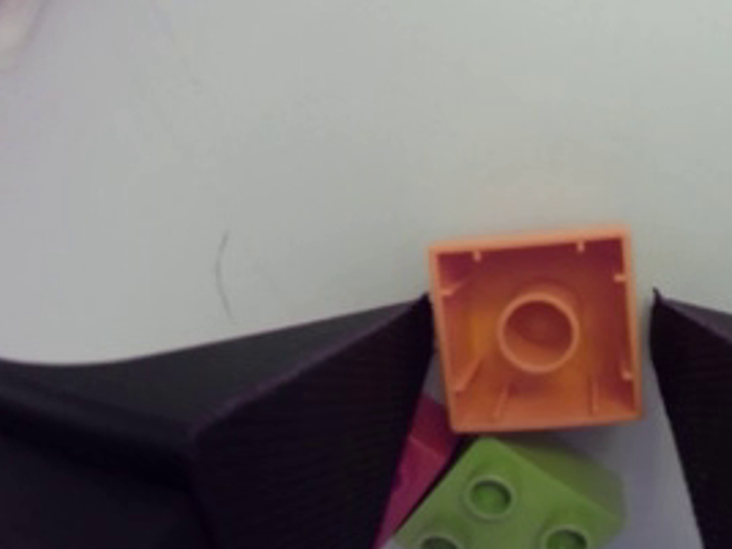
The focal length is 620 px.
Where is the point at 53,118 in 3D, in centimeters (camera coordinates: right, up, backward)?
(-9.0, 3.7, -15.4)

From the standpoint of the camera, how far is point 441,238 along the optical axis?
119 mm

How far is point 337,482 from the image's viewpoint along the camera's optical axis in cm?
7.7

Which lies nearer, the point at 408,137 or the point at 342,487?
the point at 342,487

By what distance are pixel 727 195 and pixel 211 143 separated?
10.9cm

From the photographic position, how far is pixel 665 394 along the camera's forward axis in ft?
0.31

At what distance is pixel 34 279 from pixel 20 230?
15mm

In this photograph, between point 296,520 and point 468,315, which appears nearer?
point 296,520

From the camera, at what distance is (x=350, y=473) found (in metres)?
0.08

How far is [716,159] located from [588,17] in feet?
0.12

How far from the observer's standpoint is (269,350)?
0.08 m

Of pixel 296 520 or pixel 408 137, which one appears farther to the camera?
pixel 408 137

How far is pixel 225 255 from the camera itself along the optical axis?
13.7 cm

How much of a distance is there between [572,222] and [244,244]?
70mm

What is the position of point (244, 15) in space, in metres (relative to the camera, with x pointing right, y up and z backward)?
(-0.029, 0.055, -0.128)

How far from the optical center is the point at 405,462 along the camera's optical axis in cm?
11.0

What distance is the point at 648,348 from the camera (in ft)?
0.35

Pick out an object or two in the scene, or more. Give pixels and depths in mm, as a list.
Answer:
- pink brick [421,462]: 109 mm
- orange brick [536,334]: 98 mm
- green brick [514,520]: 103 mm
